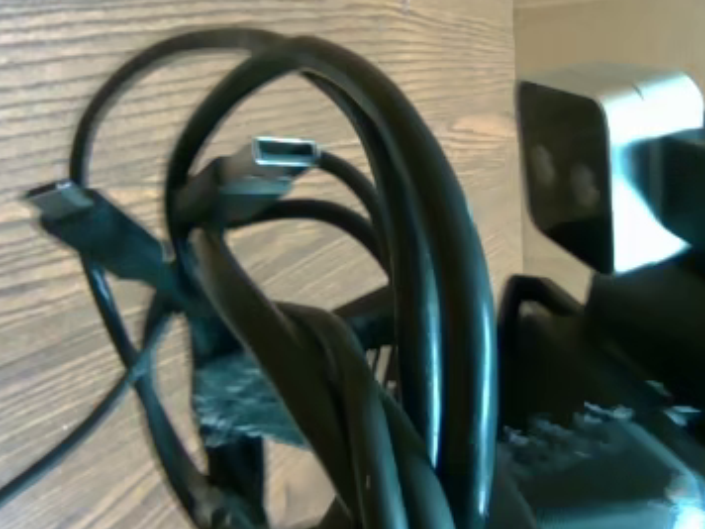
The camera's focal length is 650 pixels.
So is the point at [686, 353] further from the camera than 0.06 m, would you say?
yes
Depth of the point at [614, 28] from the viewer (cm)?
about 84.4 cm
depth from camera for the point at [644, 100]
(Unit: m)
about 0.120 m
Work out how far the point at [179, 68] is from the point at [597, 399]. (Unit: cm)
about 33.8 cm
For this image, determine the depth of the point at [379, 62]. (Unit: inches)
about 23.4 in
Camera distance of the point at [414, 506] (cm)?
about 6.8 cm
